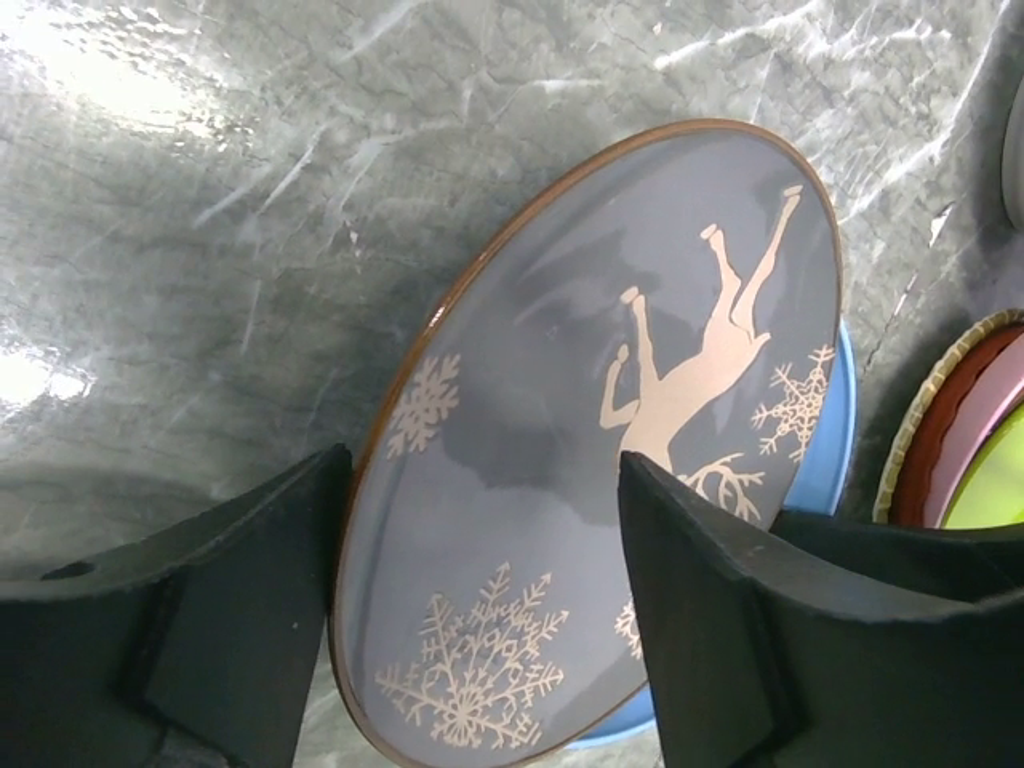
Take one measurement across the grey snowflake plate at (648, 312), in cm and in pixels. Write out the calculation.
Real size ~ 21.1 cm
Edges: (360, 726), (803, 160)
Size in pixels = sqrt((803 - 360)**2 + (726 - 160)**2) = 719 px
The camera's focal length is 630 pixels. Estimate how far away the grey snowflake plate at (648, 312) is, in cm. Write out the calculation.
Depth = focal length * real size / size in pixels = 630 * 21.1 / 719 = 18.5 cm
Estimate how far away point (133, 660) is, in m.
0.06
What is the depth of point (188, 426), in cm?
16.4
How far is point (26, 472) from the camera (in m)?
0.15
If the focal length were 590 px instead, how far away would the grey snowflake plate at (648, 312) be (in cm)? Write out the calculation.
Depth = focal length * real size / size in pixels = 590 * 21.1 / 719 = 17.3 cm
